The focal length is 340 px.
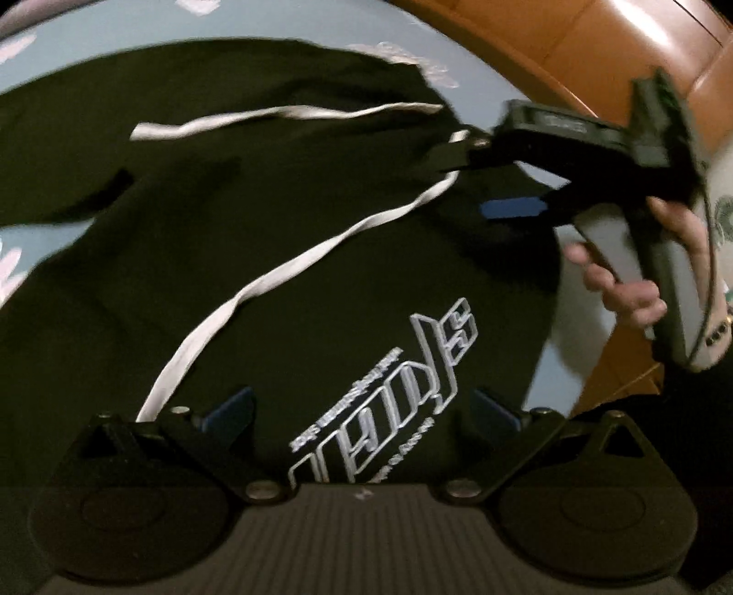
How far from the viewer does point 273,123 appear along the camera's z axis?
22.4 centimetres

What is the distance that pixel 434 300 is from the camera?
0.660 ft

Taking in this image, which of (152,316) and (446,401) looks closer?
(152,316)

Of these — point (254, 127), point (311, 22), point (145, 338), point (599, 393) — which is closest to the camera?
point (145, 338)

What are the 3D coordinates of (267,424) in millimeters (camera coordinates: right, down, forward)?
(-41, 51, 139)

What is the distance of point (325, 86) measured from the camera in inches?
10.11

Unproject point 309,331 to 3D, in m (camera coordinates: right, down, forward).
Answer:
(-0.026, 0.011, 0.166)

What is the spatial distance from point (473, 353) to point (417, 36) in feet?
2.152

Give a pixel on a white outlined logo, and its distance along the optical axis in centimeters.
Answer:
(390, 407), 16.2 centimeters

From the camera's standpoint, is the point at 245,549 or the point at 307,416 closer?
the point at 245,549

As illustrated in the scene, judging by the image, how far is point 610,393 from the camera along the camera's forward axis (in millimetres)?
530

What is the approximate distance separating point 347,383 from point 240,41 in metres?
0.370

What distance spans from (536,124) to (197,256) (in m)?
0.180

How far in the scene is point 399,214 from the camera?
223 mm

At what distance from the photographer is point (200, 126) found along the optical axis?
20.2 centimetres

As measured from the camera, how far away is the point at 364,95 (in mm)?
270

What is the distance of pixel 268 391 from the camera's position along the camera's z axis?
145 mm

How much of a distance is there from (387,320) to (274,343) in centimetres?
6.2
